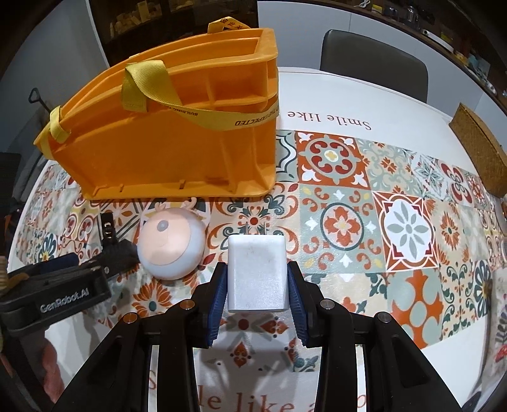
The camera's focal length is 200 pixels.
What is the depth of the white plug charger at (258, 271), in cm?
11.8
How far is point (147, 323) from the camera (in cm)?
6.8
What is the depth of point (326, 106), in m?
0.299
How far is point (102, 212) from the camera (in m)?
0.217
